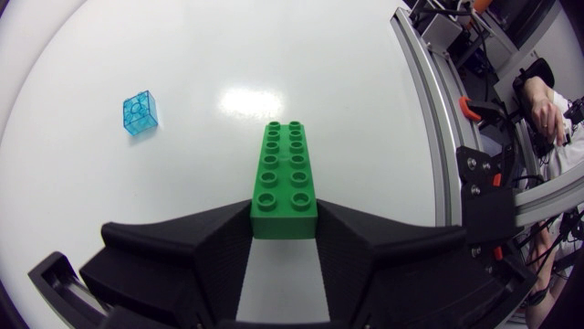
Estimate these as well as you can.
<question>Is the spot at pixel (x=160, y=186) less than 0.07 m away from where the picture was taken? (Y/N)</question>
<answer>N</answer>
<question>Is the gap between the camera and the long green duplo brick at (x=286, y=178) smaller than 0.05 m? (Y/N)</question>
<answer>N</answer>
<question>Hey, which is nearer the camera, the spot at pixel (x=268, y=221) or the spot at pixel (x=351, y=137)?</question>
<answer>The spot at pixel (x=268, y=221) is closest.</answer>
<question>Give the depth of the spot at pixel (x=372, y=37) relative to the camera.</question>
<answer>Somewhere near 0.263 m.</answer>
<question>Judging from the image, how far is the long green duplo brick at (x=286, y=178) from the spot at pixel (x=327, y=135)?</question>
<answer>Around 0.089 m, point to point.</answer>
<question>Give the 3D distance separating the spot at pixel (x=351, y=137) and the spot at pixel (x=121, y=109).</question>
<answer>About 0.245 m apart.</answer>
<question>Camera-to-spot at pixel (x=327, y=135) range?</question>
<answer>Estimated at 0.189 m.</answer>
